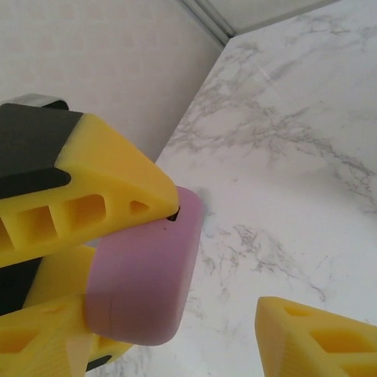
How far off is the case @ 146,267 from the fingertips in each gripper direction in metres?

0.008m to the left / 0.018m up / 0.003m back

